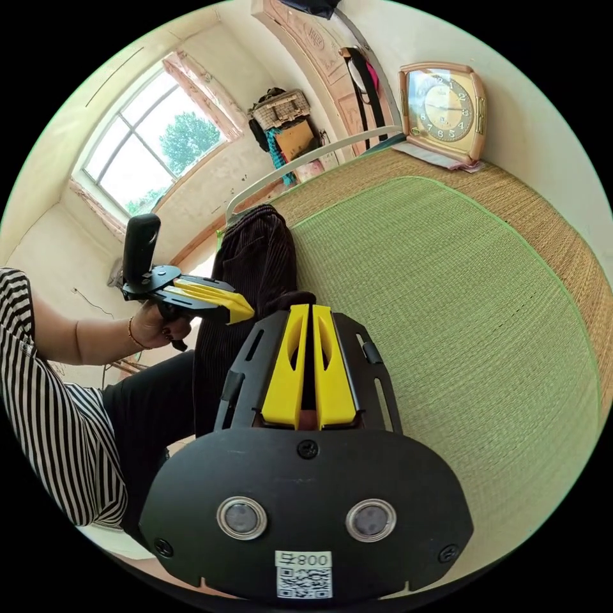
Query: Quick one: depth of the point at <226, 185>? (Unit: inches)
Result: Roughly 81.1 in.
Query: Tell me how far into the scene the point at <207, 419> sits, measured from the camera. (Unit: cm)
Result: About 24.6 cm.
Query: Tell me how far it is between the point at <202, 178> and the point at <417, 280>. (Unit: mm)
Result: About 2976 mm.
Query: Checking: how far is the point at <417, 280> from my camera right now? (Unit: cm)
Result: I'd say 23.7 cm.
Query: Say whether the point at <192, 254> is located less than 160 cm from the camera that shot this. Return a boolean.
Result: false
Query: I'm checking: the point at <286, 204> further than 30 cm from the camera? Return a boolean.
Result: true
